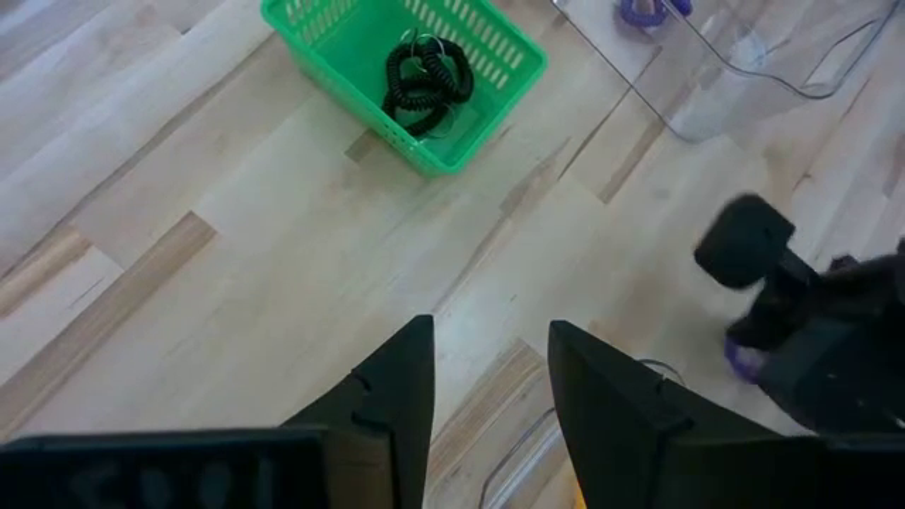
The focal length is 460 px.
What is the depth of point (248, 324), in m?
0.313
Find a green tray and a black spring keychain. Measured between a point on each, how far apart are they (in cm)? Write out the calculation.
Green tray: at (341, 34), depth: about 34.6 cm
Black spring keychain: at (422, 92), depth: about 34.4 cm
Gap across the image: about 7.7 cm
Depth gap = 34.6 - 34.4 = 0.2 cm
Total distance = sqrt(gap across the image^2 + depth gap^2) = sqrt(7.7^2 + 0.2^2) = 7.7 cm
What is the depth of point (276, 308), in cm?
31.9
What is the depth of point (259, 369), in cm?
31.0
